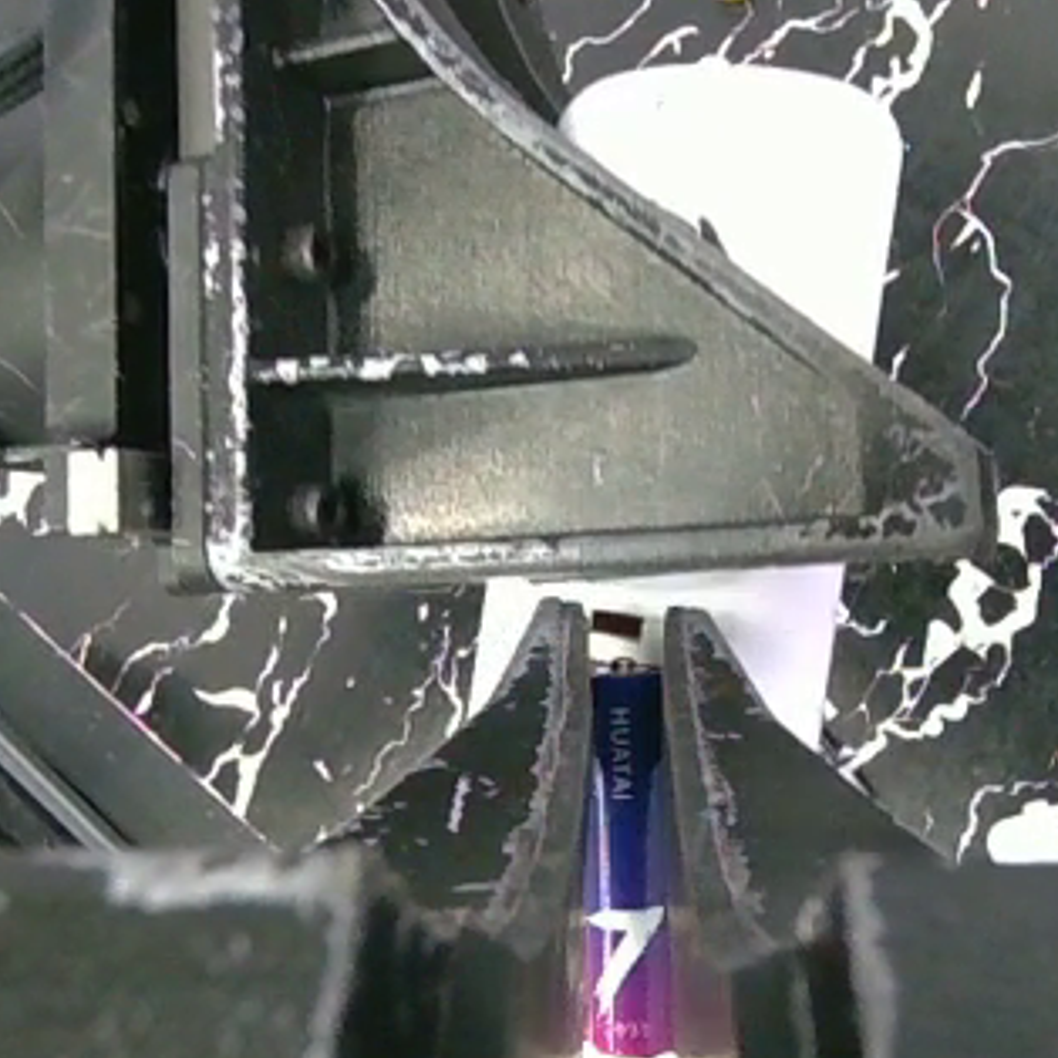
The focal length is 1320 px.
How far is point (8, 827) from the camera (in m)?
0.404
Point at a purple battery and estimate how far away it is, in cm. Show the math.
Pixel: (625, 817)
Edges: (630, 672), (630, 1056)
Apparent span = 1056 - 672 = 384 px
Physical span ~ 4.0 cm
Distance = focal length * physical span / apparent span = 1320 * 4.0 / 384 = 13.8 cm
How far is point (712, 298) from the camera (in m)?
0.146
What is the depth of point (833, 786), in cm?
9.5
